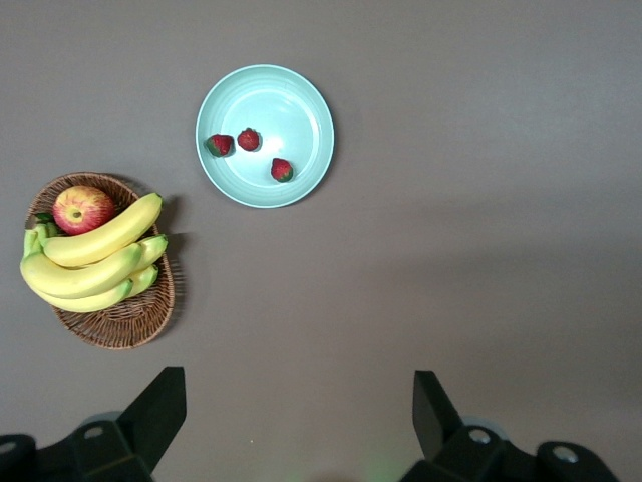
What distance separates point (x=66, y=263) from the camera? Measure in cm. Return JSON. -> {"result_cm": 53.0}
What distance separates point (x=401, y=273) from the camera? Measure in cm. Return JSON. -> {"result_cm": 60.9}
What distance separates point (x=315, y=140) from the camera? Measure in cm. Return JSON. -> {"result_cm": 56.7}
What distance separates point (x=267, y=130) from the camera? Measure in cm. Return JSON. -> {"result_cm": 57.0}
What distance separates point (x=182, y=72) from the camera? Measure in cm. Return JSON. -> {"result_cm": 56.3}
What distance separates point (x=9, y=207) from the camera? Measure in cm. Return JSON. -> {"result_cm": 60.7}
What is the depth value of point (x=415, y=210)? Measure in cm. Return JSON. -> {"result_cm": 59.0}
